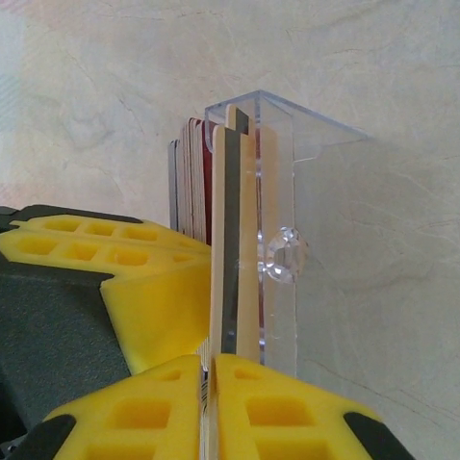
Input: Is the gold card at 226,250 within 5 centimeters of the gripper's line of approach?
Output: Yes
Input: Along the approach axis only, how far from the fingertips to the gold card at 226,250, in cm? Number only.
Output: 1.3
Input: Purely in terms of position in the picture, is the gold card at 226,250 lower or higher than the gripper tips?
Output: Higher
